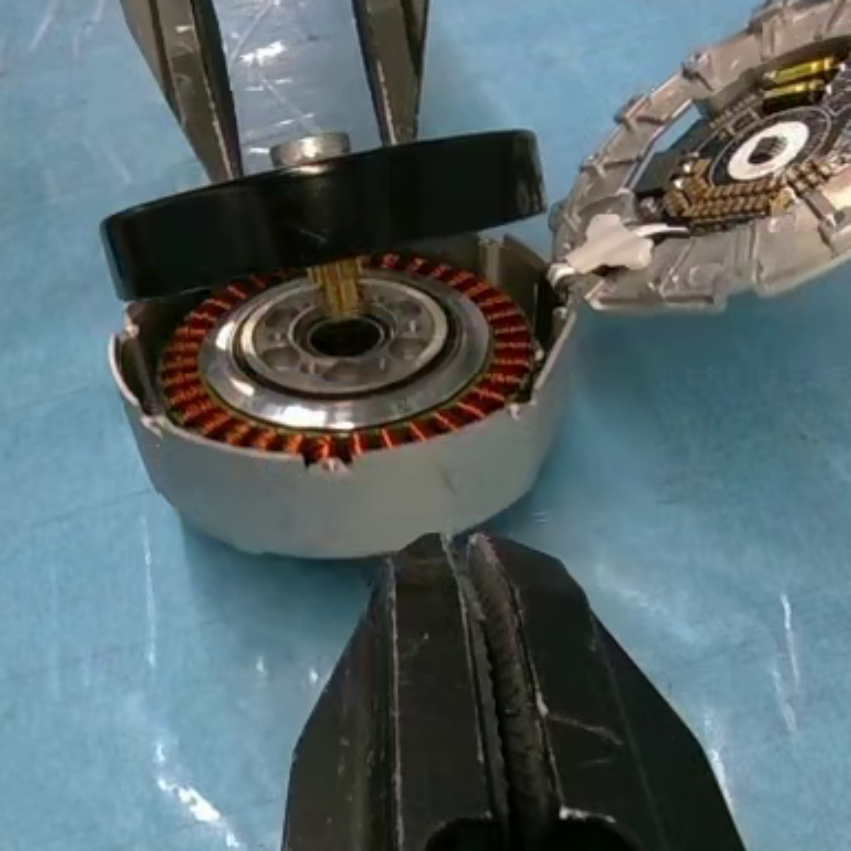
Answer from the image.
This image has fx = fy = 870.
Estimate the distance between the camera and the housing. (Unit: millimeters) Just the number.
158
gripper aperture needed for the rotor? (Unit: millimeters) Just the number.
13
Please, the length of the rotor? (Unit: millimeters) Just the number.
71
